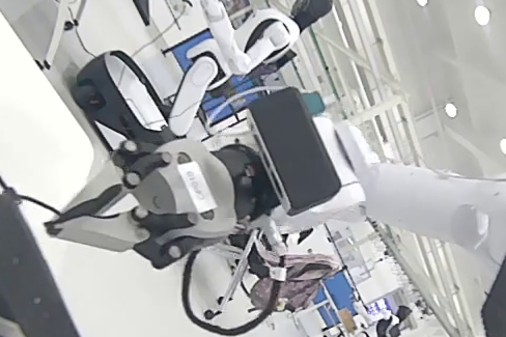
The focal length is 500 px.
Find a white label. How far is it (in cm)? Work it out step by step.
Pixel: (192, 173)
Opposite edges: (187, 163), (208, 211)
Span in pixels = √((208 − 187)² + (211 − 163)²) = 52 px
Physical span ≈ 3.6 cm
Depth = focal length × physical span ÷ span in pixels = 500 × 3.6 ÷ 52 = 34.6 cm
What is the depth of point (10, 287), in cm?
8.8
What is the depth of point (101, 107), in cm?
278.2
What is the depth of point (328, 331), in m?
5.179
